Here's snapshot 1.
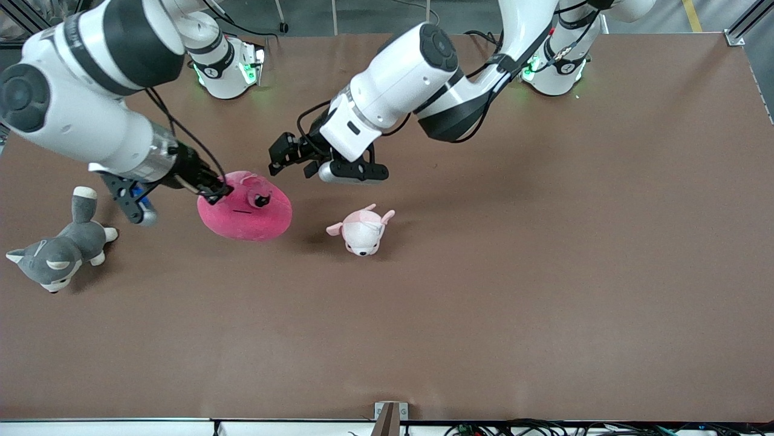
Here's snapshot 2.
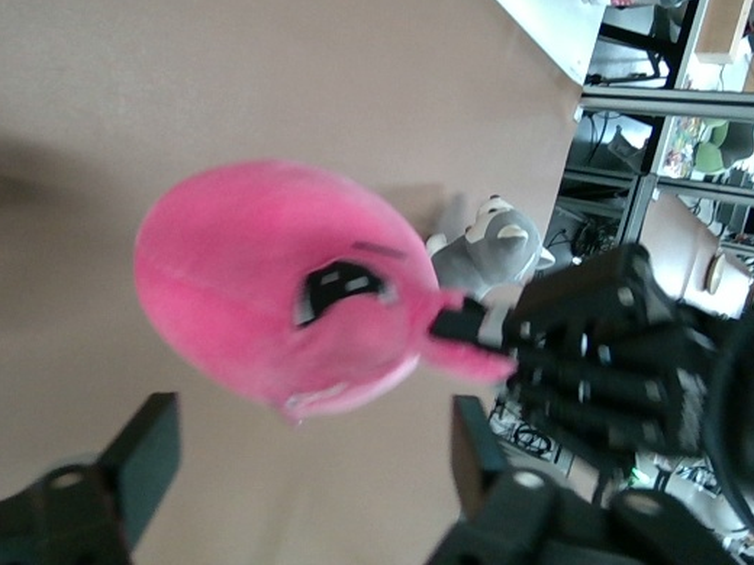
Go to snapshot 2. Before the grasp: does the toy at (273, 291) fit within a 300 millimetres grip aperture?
Yes
